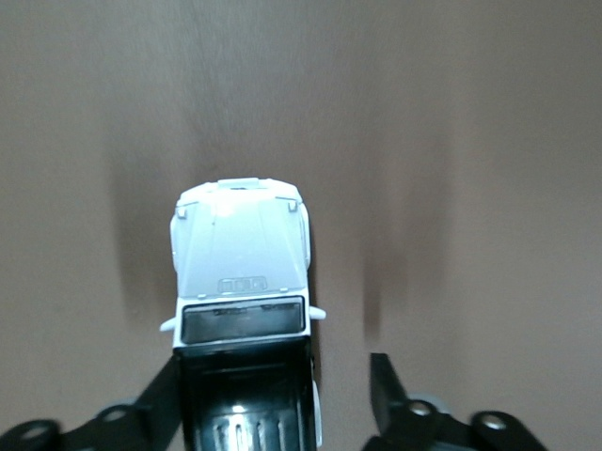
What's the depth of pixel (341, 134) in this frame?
15.8 cm
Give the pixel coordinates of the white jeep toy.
(241, 272)
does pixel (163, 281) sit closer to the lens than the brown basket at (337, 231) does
not in view
